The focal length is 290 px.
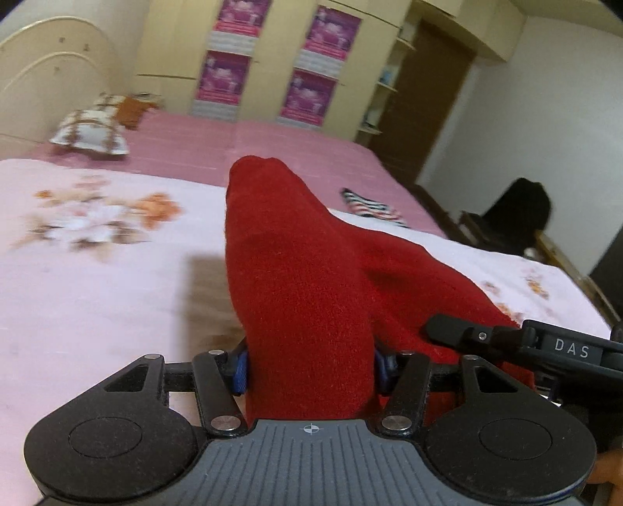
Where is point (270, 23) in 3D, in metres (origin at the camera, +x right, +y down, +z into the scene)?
(-0.318, -1.879, 1.618)

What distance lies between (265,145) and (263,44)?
119.3cm

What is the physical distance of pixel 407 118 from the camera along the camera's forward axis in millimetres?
2741

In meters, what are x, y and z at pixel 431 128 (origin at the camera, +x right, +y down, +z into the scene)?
(1.377, -1.609, 2.858)

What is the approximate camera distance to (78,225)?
28.3 cm

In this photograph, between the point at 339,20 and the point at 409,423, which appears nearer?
the point at 409,423

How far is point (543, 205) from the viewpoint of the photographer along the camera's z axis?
171.6cm

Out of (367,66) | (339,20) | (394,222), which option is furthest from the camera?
(367,66)

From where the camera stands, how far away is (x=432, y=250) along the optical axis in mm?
531

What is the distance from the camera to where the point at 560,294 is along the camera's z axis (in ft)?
1.926

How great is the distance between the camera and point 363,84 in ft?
6.871

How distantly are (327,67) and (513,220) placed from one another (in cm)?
196.0

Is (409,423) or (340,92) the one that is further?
(340,92)

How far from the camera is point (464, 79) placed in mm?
2445

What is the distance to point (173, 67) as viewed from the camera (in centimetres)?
169.2

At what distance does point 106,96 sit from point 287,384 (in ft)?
6.530

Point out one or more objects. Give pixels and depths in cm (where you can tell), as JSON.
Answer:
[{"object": "bed", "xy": [78, 296], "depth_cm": 22.1}, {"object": "striped cloth", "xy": [370, 206], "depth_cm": 113.2}, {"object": "cream headboard", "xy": [47, 78]}, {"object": "patterned pillow", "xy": [92, 132], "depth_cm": 83.5}, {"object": "pink cover", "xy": [195, 140], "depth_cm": 131.3}]

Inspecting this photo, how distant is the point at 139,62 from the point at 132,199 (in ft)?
7.394
